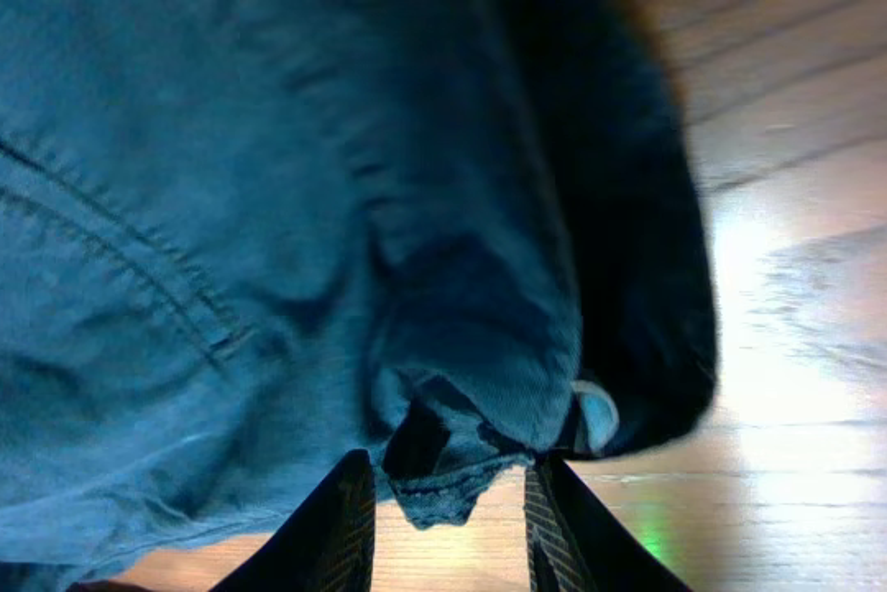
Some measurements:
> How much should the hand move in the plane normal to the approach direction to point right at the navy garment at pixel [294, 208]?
Shift 32mm to the left and 41mm up.
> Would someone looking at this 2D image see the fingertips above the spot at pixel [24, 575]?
Yes.
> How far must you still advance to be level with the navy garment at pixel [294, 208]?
It's 38mm.
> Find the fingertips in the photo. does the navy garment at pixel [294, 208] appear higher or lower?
In the photo, the navy garment at pixel [294, 208] appears higher than the fingertips.
